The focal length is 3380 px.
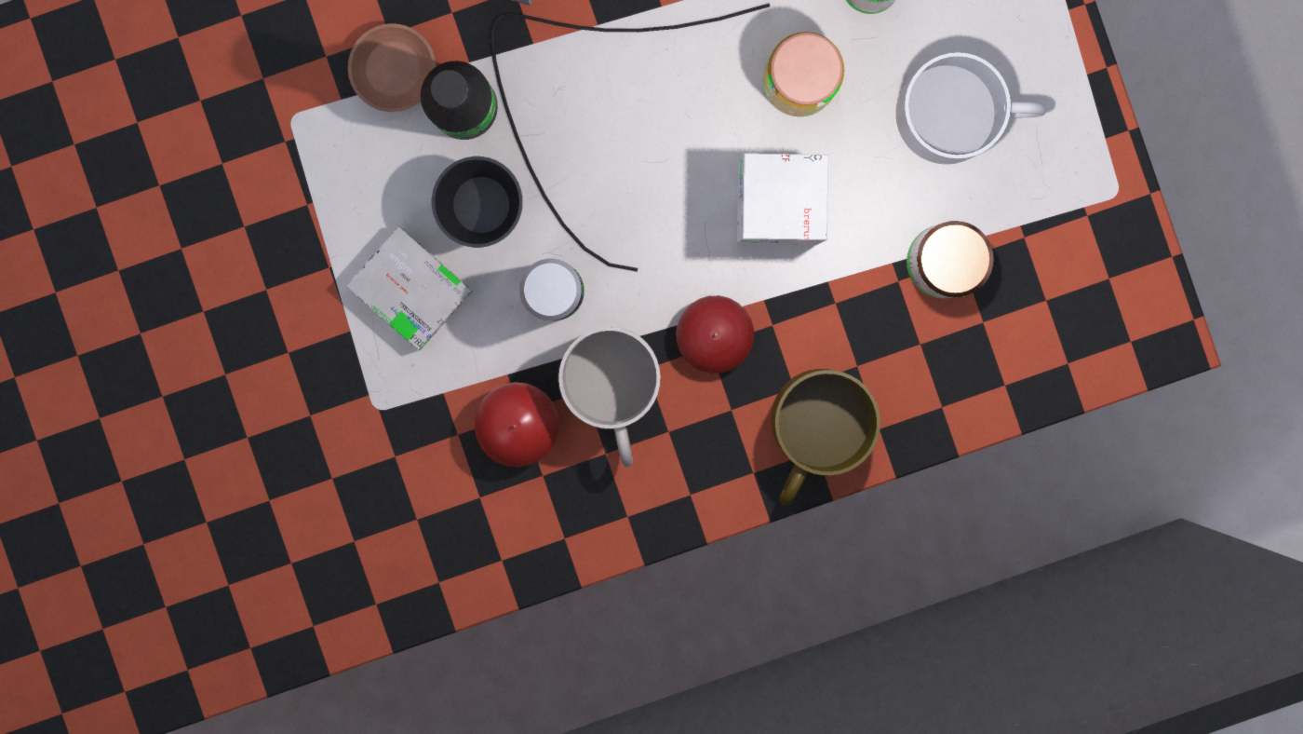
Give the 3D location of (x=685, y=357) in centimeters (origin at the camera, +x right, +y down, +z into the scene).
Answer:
(3.0, -0.9, 298.0)

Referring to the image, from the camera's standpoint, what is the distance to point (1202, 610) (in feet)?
9.628

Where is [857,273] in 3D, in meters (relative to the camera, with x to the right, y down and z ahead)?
(0.185, -0.084, 3.021)

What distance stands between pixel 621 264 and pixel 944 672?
1.596 feet

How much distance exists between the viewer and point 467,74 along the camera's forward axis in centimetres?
285.2

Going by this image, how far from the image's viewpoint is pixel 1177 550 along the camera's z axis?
3.429m

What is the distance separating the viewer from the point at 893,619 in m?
3.690

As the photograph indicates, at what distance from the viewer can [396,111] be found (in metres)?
3.002

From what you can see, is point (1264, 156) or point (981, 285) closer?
point (981, 285)

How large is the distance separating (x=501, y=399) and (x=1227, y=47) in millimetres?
1129

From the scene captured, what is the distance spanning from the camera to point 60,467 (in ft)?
9.917

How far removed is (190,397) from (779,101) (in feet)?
1.941

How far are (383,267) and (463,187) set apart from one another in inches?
4.06

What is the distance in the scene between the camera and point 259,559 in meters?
3.024

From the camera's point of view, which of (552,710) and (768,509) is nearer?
(768,509)

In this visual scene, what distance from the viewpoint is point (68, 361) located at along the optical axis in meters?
3.021
